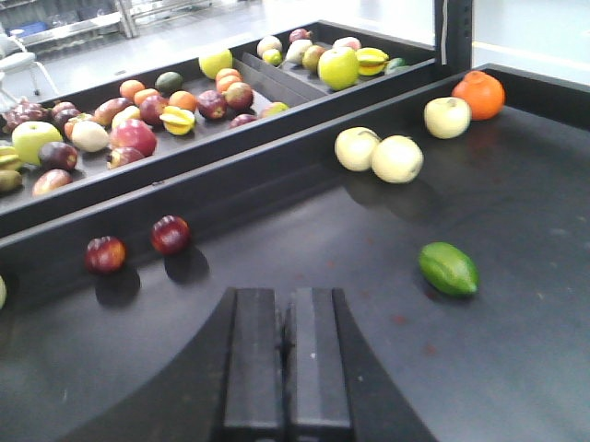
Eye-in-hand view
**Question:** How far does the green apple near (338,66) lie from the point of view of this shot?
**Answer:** roughly 117.8cm

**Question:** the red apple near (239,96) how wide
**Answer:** roughly 7.7cm

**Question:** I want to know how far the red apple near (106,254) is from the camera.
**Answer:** roughly 71.6cm

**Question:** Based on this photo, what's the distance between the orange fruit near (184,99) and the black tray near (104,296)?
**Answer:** roughly 67.3cm

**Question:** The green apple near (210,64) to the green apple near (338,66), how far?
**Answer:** roughly 49.8cm

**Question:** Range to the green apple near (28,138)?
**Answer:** roughly 110.8cm

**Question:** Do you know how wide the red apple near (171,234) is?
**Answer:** roughly 6.4cm

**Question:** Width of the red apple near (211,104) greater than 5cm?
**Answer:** yes

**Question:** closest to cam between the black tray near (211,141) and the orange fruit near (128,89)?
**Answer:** the black tray

